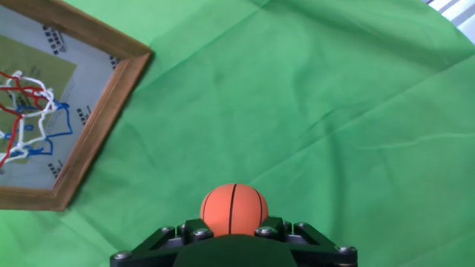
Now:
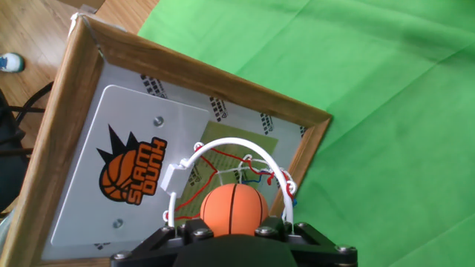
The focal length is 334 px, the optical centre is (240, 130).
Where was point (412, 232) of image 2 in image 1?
[215, 182]
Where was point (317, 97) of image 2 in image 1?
[141, 29]
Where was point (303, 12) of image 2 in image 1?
out of view
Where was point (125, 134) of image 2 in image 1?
out of view
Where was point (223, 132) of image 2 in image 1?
out of view
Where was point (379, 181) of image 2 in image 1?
[192, 127]
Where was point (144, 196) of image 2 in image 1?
out of view
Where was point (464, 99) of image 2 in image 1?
[279, 50]
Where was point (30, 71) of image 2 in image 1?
out of view
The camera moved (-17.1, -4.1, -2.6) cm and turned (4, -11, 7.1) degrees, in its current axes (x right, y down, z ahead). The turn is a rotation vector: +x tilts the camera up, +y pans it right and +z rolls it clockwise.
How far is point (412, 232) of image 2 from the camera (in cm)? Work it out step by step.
Match in image 1: (215, 182)
Lens distortion: small
Without the rotation = (215, 182) rotated by (-4, 11, -7.1) degrees = (288, 205)
Shift in x = 288 - 412 = -124 px
Pixels from centre = 288 - 240 = 48 px
Depth = (focal length * move right - pixels from centre * move ahead) / shift = (334 * (-17.1) - 48 * (-2.6)) / (-124) = (-5711.4 - (-124.8)) / (-124) = -5586.6 / (-124) = 45.1 cm
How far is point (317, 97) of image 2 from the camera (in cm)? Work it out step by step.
Match in image 1: (141, 29)
Lens distortion: small
Without the rotation = (141, 29) rotated by (-4, 11, -7.1) degrees = (199, 66)
Shift in x = 199 - 317 = -118 px
Pixels from centre = 199 - 240 = -41 px
Depth = (focal length * move right - pixels from centre * move ahead) / shift = (334 * (-17.1) - (-41) * (-2.6)) / (-118) = (-5711.4 - 106.6) / (-118) = -5818 / (-118) = 49.3 cm
